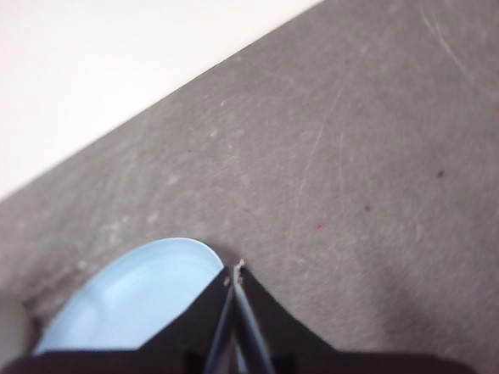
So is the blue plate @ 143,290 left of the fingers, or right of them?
Left!
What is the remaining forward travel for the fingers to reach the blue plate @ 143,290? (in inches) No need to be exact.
7in more.
